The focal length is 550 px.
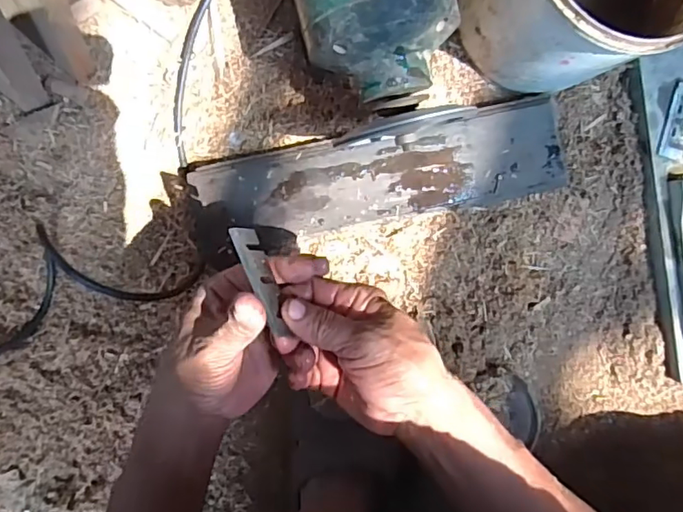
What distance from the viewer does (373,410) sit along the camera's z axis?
1.240ft

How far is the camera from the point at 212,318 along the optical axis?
39.6 cm

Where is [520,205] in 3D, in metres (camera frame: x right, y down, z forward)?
(0.192, -0.056, 0.581)

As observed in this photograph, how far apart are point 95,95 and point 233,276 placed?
11.26 inches

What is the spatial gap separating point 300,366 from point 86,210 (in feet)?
1.053

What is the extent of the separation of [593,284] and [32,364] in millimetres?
596

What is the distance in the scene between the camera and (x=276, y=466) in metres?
0.611

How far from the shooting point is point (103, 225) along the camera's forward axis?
570 millimetres

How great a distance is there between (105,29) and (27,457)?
1.436ft

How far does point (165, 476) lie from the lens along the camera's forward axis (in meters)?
0.383

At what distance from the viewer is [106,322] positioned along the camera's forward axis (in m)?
0.584

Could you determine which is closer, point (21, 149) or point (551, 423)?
point (21, 149)

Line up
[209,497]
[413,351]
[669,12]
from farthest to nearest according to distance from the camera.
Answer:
[209,497] → [669,12] → [413,351]

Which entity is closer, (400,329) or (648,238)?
(400,329)

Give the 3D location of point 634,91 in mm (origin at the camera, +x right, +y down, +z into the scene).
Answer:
(316, -178, 568)

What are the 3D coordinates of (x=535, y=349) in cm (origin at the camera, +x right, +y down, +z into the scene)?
(21.2, 9.9, 60.5)

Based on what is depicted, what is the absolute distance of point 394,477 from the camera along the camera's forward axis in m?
0.539

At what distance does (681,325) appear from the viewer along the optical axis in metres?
0.577

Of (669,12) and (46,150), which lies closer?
(669,12)

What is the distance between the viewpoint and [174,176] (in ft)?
1.871

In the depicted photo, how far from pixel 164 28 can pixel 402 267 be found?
1.142ft

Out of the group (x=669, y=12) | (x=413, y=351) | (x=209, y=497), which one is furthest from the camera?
(x=209, y=497)

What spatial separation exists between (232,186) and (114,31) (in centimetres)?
20.4
